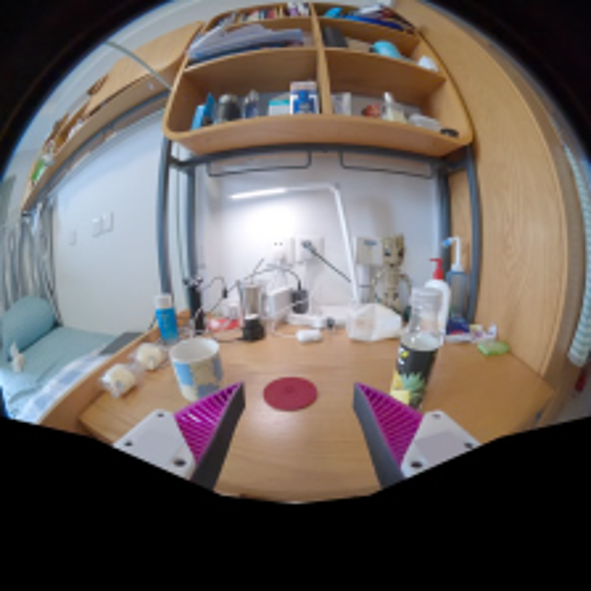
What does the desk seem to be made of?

The desk seems to be made of light brown wood.

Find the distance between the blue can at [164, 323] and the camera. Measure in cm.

48.5

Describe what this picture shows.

A gripper with purple ribbed fingers reaches over a desk holding a patterned mug, a red coaster, bottles and cables, with a lit lamp and shelves behind and a bed off to the left.

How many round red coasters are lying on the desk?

There is one round red coaster on the desk.

